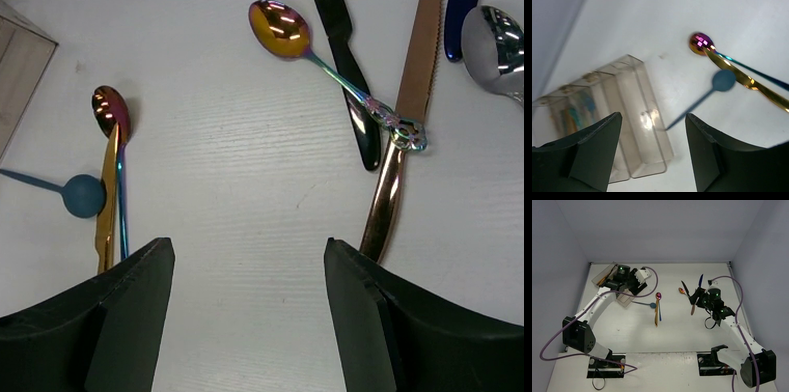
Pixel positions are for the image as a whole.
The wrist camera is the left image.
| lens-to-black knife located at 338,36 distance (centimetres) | 28.8 |
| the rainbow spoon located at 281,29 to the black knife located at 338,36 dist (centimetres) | 4.1 |
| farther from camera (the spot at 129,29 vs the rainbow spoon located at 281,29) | spot at 129,29 |
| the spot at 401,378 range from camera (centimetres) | 7.4 |
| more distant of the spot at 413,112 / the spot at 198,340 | spot at 198,340 |
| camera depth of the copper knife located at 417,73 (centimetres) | 26.5 |
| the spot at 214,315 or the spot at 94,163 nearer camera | spot at 214,315 |
